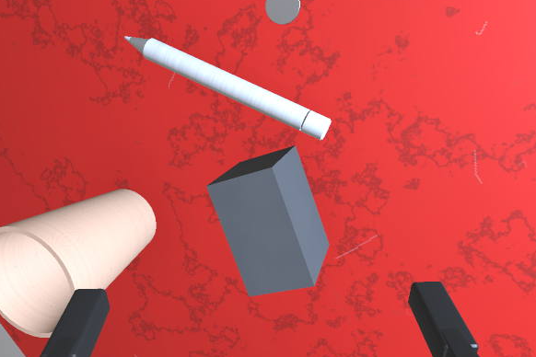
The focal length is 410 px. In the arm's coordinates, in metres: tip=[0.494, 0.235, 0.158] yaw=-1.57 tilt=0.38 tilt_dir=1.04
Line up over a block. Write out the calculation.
Block: at (271, 222)
Spot straight below the gripper: (325, 179)
Error right in the image ≈ -0.020 m
Error up in the image ≈ -0.010 m
Image right, in the arm's axes = (cos(yaw), sin(yaw)) = (cos(-1.57), sin(-1.57)) = (0.001, -1.000)
Image up, in the arm's axes = (-sin(yaw), cos(yaw)) = (1.000, 0.001)
Move = error right * image right + error up * image up = -0.020 * (0.001, -1.000) + (-0.010) * (1.000, 0.001) = (-0.010, 0.020) m
Target = tip + move = (0.494, 0.235) + (-0.010, 0.020) = (0.484, 0.255) m
Length of the move = sqrt((-0.010)^2 + 0.020^2) = 0.022 m
Lined up before moving (within 0.02 m)? 0.022 >= 0.02, so no
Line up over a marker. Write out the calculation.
Marker: at (233, 86)
Spot straight below the gripper: (325, 179)
Error right in the image ≈ -0.054 m
Error up in the image ≈ 0.056 m
Image right, in the arm's axes = (cos(yaw), sin(yaw)) = (cos(-1.57), sin(-1.57)) = (0.001, -1.000)
Image up, in the arm's axes = (-sin(yaw), cos(yaw)) = (1.000, 0.001)
Move = error right * image right + error up * image up = -0.054 * (0.001, -1.000) + 0.056 * (1.000, 0.001) = (0.056, 0.054) m
Target = tip + move = (0.494, 0.235) + (0.056, 0.054) = (0.550, 0.289) m
Length of the move = sqrt(0.056^2 + 0.054^2) = 0.078 m
Lined up before moving (within 0.02 m)? 0.078 >= 0.02, so no
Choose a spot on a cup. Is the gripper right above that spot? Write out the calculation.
Cup: at (75, 243)
Spot straight below the gripper: (325, 179)
Error right in the image ≈ -0.123 m
Error up in the image ≈ -0.024 m
Image right, in the arm's axes = (cos(yaw), sin(yaw)) = (cos(-1.57), sin(-1.57)) = (0.001, -1.000)
Image up, in the arm's axes = (-sin(yaw), cos(yaw)) = (1.000, 0.001)
Move = error right * image right + error up * image up = -0.123 * (0.001, -1.000) + (-0.024) * (1.000, 0.001) = (-0.024, 0.123) m
Target = tip + move = (0.494, 0.235) + (-0.024, 0.123) = (0.470, 0.358) m
Length of the move = sqrt((-0.024)^2 + 0.123^2) = 0.125 m
Lined up (within 0.02 m)? 0.125 >= 0.02, so no
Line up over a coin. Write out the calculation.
Coin: at (283, 5)
Spot straight below the gripper: (325, 179)
Error right in the image ≈ -0.027 m
Error up in the image ≈ 0.101 m
Image right, in the arm's axes = (cos(yaw), sin(yaw)) = (cos(-1.57), sin(-1.57)) = (0.001, -1.000)
Image up, in the arm's axes = (-sin(yaw), cos(yaw)) = (1.000, 0.001)
Move = error right * image right + error up * image up = -0.027 * (0.001, -1.000) + 0.101 * (1.000, 0.001) = (0.101, 0.027) m
Target = tip + move = (0.494, 0.235) + (0.101, 0.027) = (0.595, 0.262) m
Length of the move = sqrt(0.101^2 + 0.027^2) = 0.105 m
Lined up before moving (within 0.02 m)? 0.105 >= 0.02, so no
